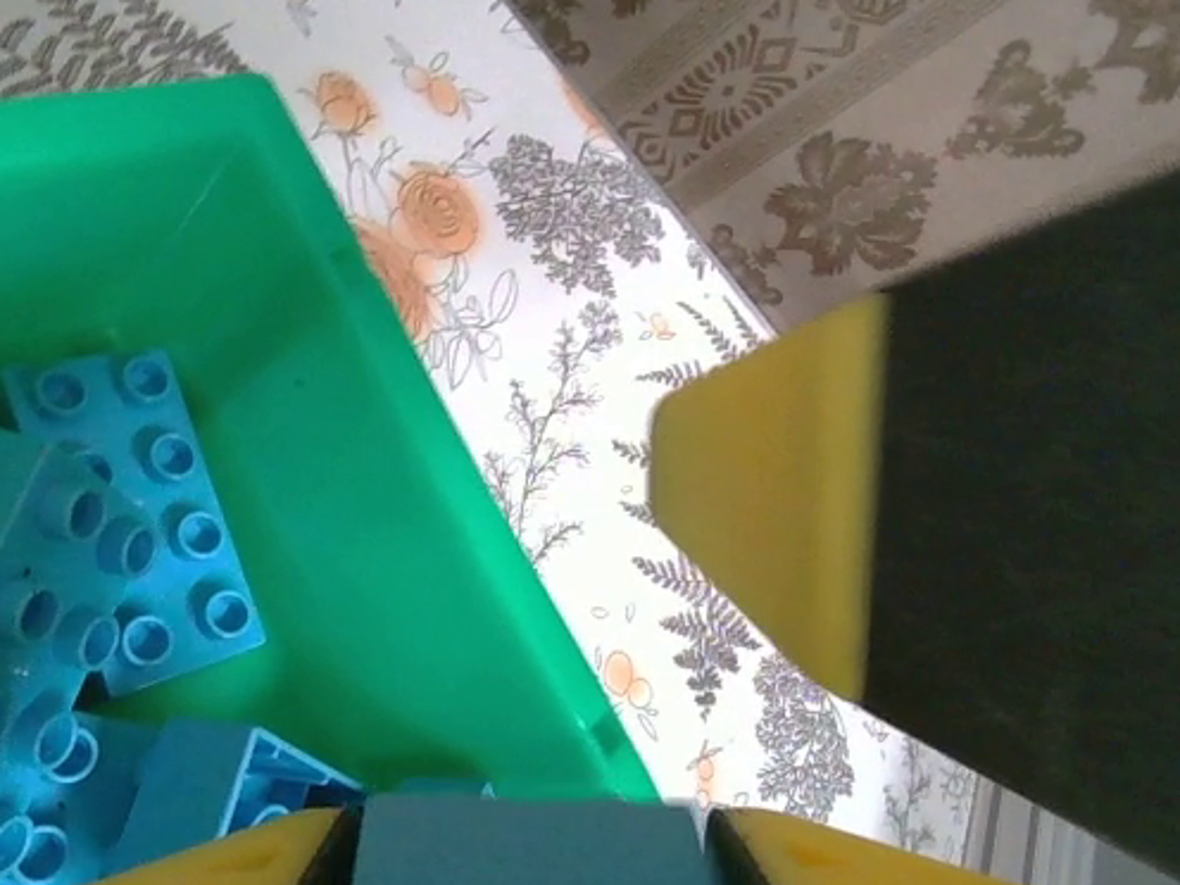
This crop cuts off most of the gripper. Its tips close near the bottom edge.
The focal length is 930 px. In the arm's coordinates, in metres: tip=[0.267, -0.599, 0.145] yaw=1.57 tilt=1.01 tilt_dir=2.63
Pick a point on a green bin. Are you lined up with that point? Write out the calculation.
Green bin: at (441, 538)
Going straight down, the gripper lands at: (535, 852)
Error right in the picture ≈ 0.016 m (measured in the arm's xy plane; from this camera angle, the point appears left of the landing spot)
Error up in the picture ≈ 0.050 m
Picture right, in the arm's axes = (cos(yaw), sin(yaw)) = (cos(1.57), sin(1.57)) = (0.001, 1.000)
Picture up, in the arm's axes = (-sin(yaw), cos(yaw)) = (-1.000, 0.001)
Move = error right · picture right + error up · picture up = 0.016 · (0.001, 1.000) + 0.050 · (-1.000, 0.001) = (-0.050, 0.016) m
Goal = tip + move = (0.267, -0.599) + (-0.050, 0.016) = (0.217, -0.583) m
Length of the move = √((-0.050)² + 0.016²) = 0.052 m
Lined up (within 0.02 m)? 0.052 ≥ 0.02, so no
